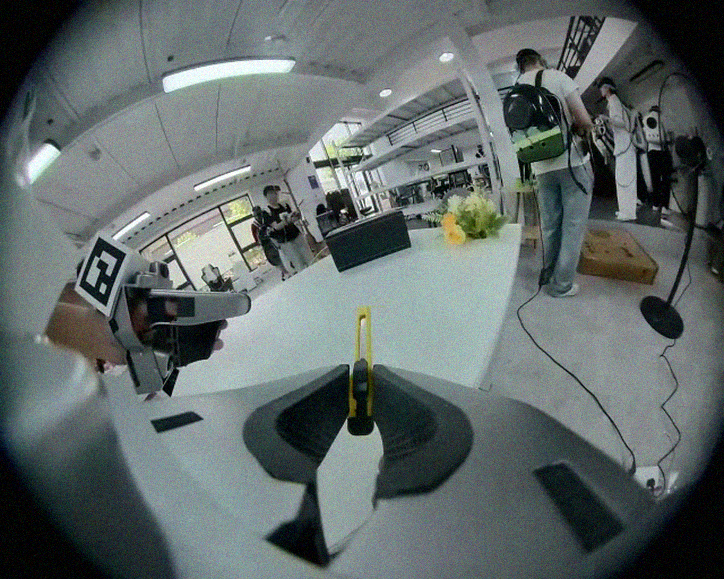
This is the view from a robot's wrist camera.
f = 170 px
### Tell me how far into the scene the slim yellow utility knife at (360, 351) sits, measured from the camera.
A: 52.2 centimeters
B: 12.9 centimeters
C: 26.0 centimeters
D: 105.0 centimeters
B: 12.9 centimeters

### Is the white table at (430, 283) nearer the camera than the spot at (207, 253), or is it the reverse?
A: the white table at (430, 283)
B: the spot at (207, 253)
A: the white table at (430, 283)

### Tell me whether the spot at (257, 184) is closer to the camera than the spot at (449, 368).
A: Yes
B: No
B: No

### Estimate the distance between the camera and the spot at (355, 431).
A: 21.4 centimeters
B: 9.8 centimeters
B: 9.8 centimeters

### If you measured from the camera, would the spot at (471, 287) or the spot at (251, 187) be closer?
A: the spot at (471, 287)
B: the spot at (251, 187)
A: the spot at (471, 287)

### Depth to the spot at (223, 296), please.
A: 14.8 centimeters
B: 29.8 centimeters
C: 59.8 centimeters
A: 14.8 centimeters

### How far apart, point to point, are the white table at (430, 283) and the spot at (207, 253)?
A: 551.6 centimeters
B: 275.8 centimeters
A: 551.6 centimeters

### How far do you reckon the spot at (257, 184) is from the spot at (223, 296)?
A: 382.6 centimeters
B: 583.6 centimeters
B: 583.6 centimeters

